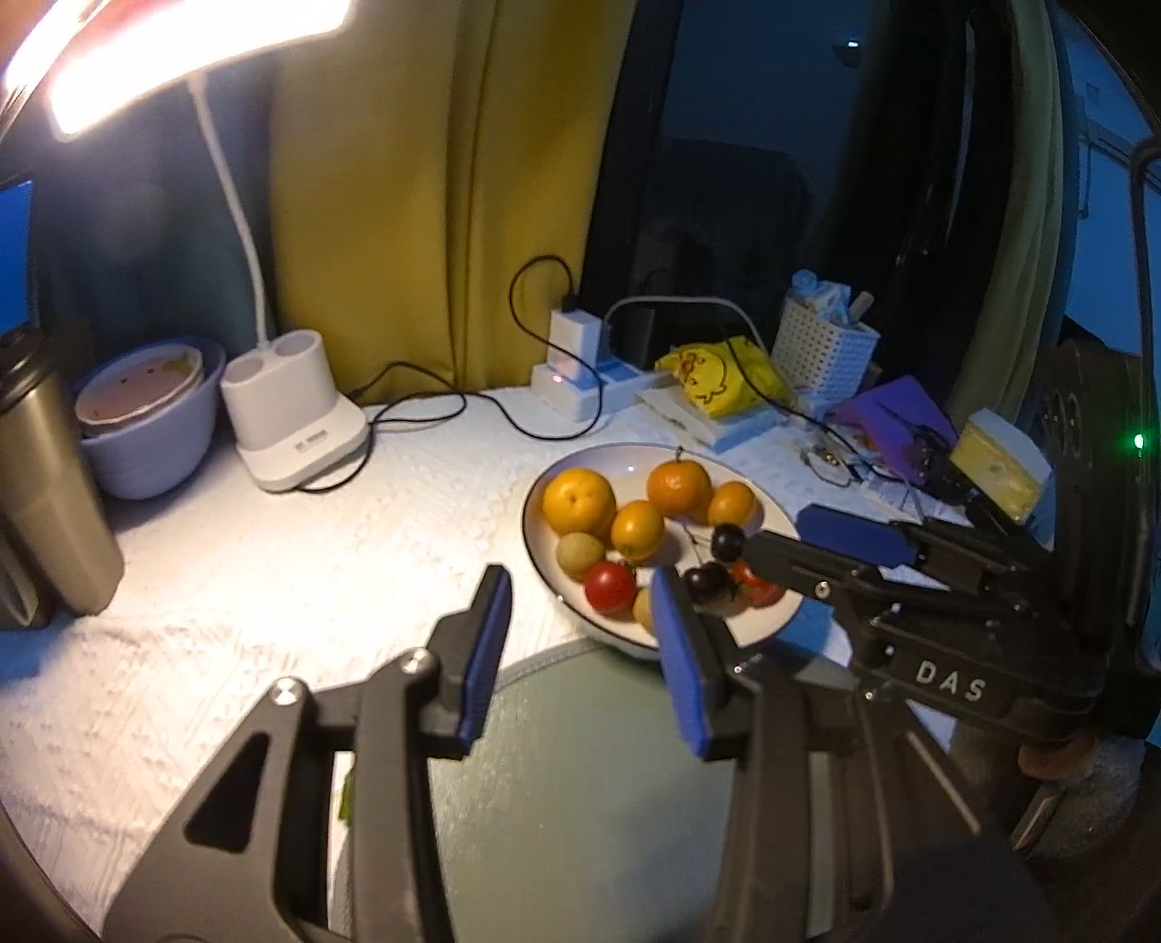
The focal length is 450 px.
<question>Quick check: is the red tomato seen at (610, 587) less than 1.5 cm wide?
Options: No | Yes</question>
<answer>No</answer>
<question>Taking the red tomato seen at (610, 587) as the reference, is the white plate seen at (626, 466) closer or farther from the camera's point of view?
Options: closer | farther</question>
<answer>farther</answer>
